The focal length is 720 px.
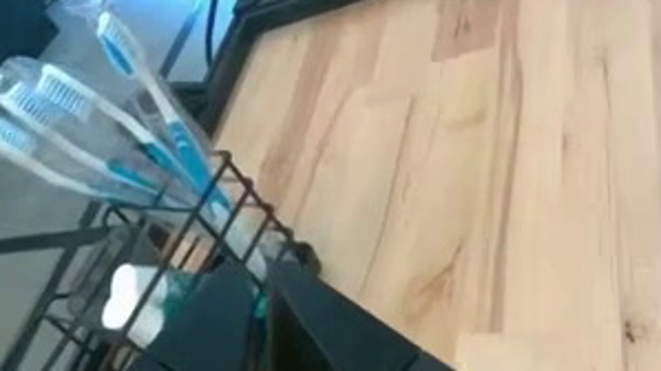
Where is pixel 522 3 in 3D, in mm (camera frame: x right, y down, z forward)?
(127, -124, 512)

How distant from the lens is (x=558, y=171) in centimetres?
40.1

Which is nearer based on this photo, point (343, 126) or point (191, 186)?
point (191, 186)

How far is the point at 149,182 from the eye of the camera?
0.37 meters

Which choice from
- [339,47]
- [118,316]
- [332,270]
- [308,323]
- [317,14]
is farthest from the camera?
[317,14]

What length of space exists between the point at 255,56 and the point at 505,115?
0.894ft

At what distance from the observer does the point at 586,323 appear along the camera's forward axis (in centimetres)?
33.9

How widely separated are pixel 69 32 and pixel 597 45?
345.8cm

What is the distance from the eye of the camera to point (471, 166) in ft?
1.42

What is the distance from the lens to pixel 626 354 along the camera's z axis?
1.054ft

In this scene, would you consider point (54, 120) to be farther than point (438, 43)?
No

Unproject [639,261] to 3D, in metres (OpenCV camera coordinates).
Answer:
(0.134, 0.033, 0.347)

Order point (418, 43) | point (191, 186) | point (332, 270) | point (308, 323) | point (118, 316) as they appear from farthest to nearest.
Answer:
point (418, 43), point (332, 270), point (191, 186), point (118, 316), point (308, 323)

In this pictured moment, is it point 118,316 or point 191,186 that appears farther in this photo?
point 191,186

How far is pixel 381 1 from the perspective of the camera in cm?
60.6

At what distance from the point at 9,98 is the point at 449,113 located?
27.1 centimetres

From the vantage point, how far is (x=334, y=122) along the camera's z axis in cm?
52.3

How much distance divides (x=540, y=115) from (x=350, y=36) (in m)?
0.20

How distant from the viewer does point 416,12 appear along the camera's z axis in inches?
22.32

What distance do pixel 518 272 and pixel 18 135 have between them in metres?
0.25

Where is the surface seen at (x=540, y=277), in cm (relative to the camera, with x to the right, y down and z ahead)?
(9.7, 4.3, 36.4)

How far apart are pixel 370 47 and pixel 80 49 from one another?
9.820 ft

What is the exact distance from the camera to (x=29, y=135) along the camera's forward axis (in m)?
0.33
